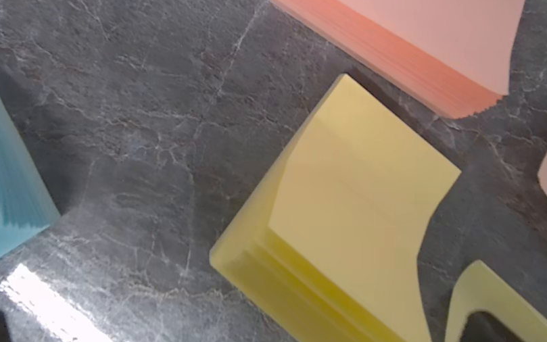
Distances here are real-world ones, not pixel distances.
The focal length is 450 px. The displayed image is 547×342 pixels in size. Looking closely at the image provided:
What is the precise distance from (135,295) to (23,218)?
0.05 m

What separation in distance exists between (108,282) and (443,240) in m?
0.12

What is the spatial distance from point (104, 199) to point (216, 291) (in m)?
0.05

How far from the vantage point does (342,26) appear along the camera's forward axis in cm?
15.4

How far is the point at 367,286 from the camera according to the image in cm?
13.9

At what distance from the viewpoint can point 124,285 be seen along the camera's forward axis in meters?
0.17

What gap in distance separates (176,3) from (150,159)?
55mm

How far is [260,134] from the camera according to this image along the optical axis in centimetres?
17.0

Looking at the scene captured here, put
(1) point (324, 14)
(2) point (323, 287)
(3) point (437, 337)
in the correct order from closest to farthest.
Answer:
(2) point (323, 287) → (1) point (324, 14) → (3) point (437, 337)

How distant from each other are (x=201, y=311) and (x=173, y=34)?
3.68 inches

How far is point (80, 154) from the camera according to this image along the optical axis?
0.534ft

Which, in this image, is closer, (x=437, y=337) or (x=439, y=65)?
(x=439, y=65)

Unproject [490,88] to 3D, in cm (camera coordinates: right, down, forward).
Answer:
(6.7, -2.5, 14.6)

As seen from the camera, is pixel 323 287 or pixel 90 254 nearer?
pixel 323 287

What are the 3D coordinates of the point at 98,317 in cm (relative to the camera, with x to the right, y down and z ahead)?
(-6.2, 4.6, 16.7)

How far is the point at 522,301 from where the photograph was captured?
18.2cm

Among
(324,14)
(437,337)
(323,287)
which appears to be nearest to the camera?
(323,287)

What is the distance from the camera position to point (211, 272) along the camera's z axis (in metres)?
0.17

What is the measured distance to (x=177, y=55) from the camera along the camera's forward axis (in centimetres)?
16.5

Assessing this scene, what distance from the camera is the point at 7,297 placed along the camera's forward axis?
0.16 meters

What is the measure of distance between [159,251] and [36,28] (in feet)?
0.29

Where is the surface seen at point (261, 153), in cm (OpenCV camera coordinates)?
(-0.5, -0.7, 17.0)
